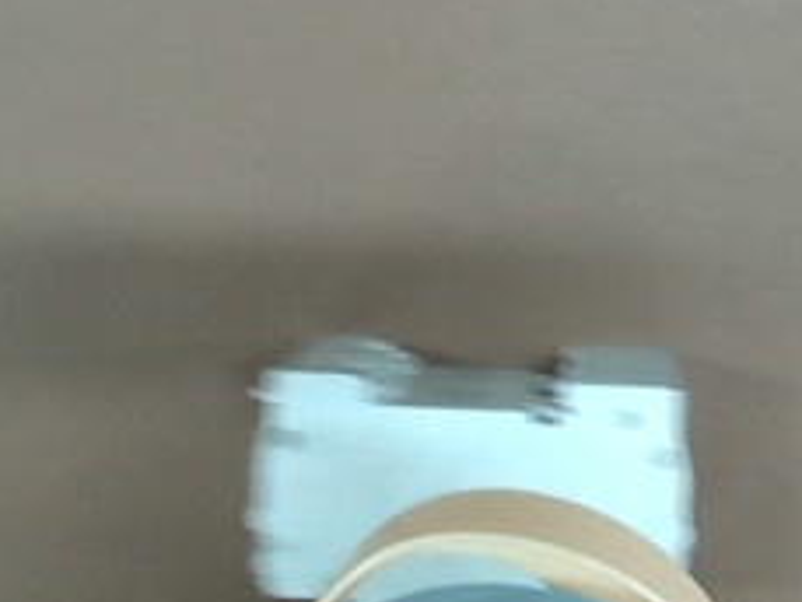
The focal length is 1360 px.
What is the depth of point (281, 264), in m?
0.273
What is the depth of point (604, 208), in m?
0.272
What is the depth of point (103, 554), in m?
0.282
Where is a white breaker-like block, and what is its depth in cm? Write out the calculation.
Pixel: (365, 435)
Edge pixels: (253, 473), (686, 438)
Size in pixels = √((686 − 253)² + (473 − 438)²) = 434 px
Real size ≈ 7.8 cm
Depth = focal length × real size ÷ size in pixels = 1360 × 7.8 ÷ 434 = 24.4 cm
